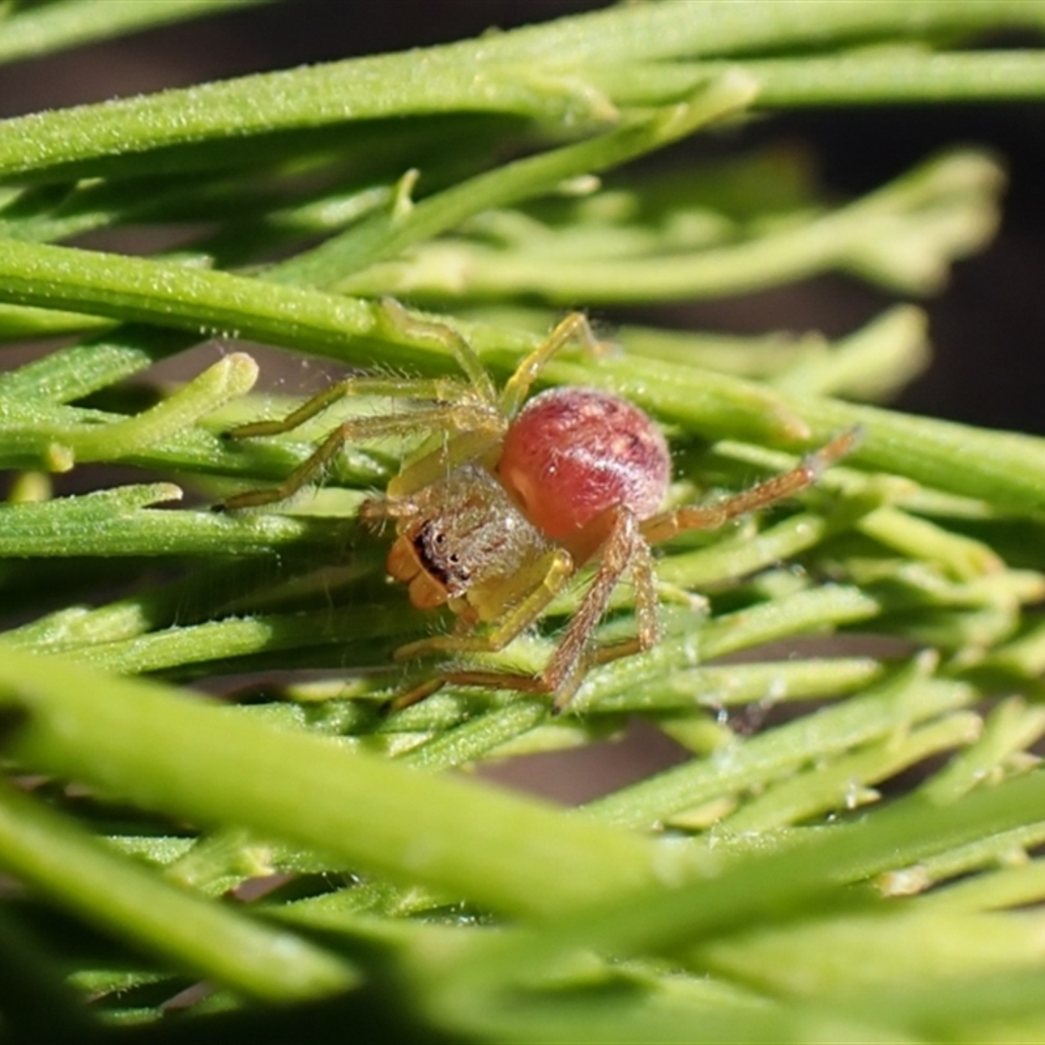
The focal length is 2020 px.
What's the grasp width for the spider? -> 7 mm or so.
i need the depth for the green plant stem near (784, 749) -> Approximately 34 mm.
